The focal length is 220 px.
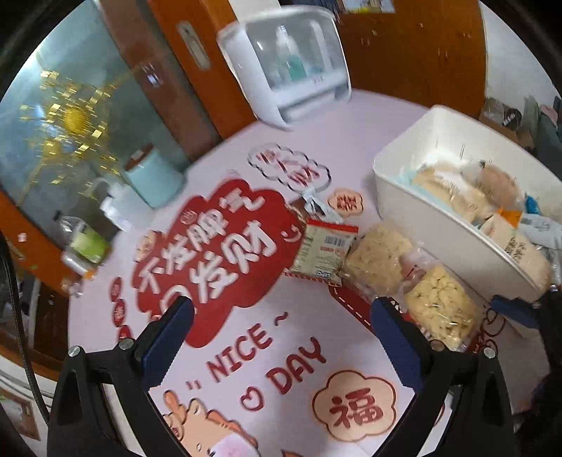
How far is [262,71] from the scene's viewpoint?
1.133ft

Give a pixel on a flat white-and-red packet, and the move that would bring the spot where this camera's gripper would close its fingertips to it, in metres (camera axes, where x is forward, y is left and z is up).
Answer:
[325, 250], offset (0.124, -0.055, 0.021)

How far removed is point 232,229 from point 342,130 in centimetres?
31.8

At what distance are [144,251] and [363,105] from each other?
0.65 meters

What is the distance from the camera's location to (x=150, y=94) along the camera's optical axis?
38.9 cm

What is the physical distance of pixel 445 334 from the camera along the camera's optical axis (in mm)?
147

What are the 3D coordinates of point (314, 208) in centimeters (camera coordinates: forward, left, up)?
(29.8, -4.9, 4.2)

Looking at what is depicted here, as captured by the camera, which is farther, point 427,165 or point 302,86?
point 302,86

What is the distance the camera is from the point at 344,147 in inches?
15.15

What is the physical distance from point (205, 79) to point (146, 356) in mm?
609

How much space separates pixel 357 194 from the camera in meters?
0.31

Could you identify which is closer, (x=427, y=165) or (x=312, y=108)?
(x=427, y=165)

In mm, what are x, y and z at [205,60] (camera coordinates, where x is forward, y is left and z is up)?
(392, 191, 461)

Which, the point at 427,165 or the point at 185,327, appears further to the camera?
the point at 427,165

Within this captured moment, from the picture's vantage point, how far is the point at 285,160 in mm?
412

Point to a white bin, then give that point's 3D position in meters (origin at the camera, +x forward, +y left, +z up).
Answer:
(422, 214), at (0.189, -0.148, 0.024)

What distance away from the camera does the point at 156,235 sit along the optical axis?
413 mm

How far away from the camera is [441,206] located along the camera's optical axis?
0.22 metres

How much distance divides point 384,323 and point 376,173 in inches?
6.63
